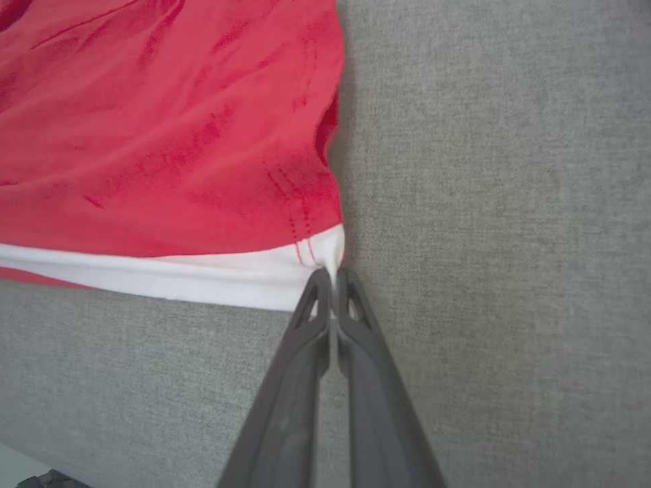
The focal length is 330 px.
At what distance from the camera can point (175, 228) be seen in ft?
0.44

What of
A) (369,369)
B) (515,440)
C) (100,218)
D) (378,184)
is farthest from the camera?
(100,218)

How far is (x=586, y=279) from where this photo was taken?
0.09 metres

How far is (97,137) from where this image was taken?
0.16 meters

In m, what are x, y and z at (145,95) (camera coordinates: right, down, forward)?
(-0.085, -0.070, 0.160)

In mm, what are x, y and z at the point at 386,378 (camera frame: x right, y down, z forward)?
(12, 26, 63)

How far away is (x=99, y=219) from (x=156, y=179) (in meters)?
0.03

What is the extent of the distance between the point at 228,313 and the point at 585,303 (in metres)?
0.11

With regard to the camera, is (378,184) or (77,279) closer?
(378,184)

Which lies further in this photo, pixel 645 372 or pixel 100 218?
pixel 100 218

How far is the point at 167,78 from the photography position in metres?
0.16

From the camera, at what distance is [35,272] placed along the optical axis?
162 millimetres

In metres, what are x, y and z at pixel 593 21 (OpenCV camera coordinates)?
(0.093, -0.077, 0.105)

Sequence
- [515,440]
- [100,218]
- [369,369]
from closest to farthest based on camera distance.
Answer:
[369,369], [515,440], [100,218]

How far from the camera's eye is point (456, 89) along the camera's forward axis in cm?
11.4

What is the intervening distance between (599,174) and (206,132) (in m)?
0.14

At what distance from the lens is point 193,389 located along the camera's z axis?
0.12 metres

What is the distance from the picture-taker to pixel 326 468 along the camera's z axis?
0.10m

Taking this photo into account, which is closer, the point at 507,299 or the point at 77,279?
the point at 507,299

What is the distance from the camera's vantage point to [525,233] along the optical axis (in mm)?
95

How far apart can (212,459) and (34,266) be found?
12.6 cm

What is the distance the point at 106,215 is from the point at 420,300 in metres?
0.13

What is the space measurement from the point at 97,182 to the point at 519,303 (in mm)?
171
